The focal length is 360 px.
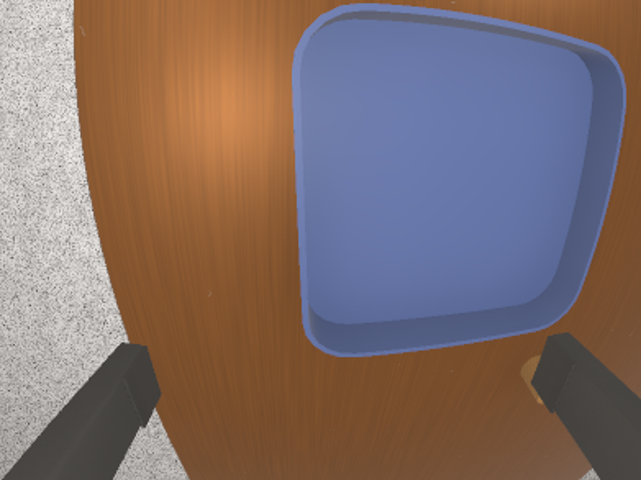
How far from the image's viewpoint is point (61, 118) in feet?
2.921

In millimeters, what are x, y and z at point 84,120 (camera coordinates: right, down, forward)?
(-98, -50, 122)

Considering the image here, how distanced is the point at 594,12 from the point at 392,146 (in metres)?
0.128

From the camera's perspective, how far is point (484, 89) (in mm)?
127

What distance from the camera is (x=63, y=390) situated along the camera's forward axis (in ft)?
4.753

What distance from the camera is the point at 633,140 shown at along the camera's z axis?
5.64 inches

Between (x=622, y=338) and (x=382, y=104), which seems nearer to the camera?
(x=382, y=104)

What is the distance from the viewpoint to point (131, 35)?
10.9 centimetres

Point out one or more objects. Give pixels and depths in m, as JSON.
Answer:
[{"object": "tray", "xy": [446, 176], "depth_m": 0.143}]

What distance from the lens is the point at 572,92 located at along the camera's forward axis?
12.8 centimetres

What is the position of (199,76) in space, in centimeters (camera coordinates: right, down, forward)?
(-4.5, -6.1, 12.0)

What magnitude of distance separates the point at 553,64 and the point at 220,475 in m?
0.354

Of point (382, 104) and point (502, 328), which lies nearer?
point (382, 104)

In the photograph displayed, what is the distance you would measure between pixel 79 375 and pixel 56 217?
2.829 feet

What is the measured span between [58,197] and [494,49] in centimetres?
131.5

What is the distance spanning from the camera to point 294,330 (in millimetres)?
178

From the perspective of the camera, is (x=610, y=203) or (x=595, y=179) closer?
(x=595, y=179)

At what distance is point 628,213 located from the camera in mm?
165
